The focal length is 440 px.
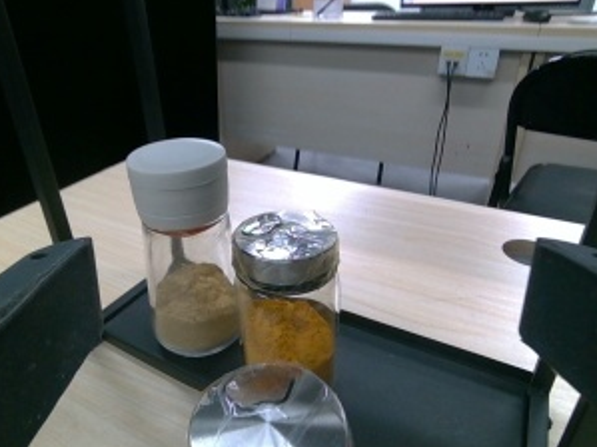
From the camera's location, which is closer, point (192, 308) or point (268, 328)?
point (268, 328)

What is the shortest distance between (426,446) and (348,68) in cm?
157.9

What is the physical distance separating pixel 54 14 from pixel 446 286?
115.3 cm

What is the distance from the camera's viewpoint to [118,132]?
134.8 centimetres

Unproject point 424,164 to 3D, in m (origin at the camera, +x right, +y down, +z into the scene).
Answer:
(0.485, -0.229, 1.726)

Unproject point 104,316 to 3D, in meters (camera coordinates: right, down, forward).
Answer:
(-0.178, 0.085, 0.388)

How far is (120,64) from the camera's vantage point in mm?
1296

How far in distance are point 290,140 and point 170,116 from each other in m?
0.652

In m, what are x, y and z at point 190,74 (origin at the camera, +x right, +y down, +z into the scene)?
(-0.364, -0.500, 1.440)

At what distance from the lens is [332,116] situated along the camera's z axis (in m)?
1.803

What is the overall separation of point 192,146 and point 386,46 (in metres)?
1.463

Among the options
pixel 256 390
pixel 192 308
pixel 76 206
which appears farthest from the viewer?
pixel 76 206

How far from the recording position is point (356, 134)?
1792mm

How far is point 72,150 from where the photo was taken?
120.9 cm

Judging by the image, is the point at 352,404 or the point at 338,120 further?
the point at 338,120

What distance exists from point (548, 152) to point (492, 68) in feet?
1.108

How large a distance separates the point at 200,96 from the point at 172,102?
12.7cm

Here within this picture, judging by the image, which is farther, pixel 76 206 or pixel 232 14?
pixel 232 14

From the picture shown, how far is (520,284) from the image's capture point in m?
0.463

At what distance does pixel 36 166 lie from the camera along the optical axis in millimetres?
325

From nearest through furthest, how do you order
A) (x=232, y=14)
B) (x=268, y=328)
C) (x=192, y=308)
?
(x=268, y=328), (x=192, y=308), (x=232, y=14)

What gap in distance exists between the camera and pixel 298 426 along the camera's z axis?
17.8cm

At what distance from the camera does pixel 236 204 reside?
61.0cm
